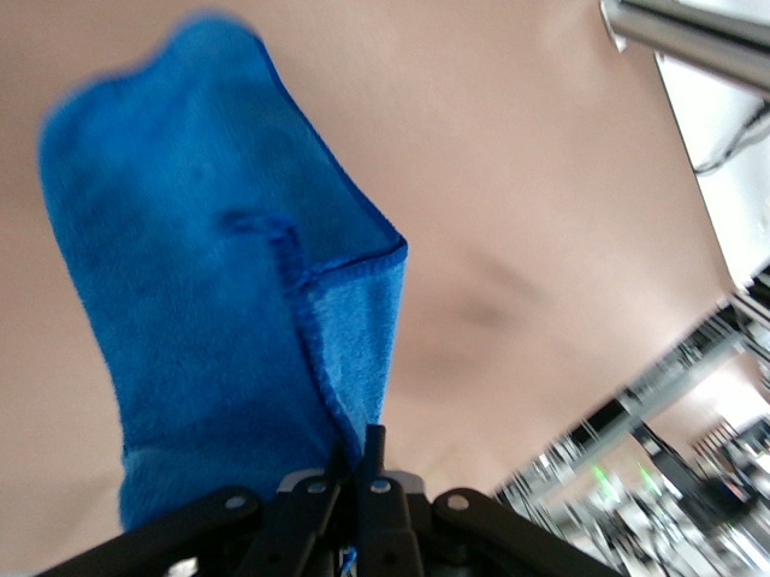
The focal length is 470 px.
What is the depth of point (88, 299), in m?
0.207
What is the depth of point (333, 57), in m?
0.431
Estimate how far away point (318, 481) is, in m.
0.120
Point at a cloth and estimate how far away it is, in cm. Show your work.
Pixel: (236, 271)
Endpoints: (78, 294), (385, 220)
Apparent size = √((385 - 78)² + (294 - 220)²) = 316 px
Physical size ≈ 14.3 cm
Depth = focal length · physical size / apparent size = 470 · 14.3 / 316 = 21.3 cm
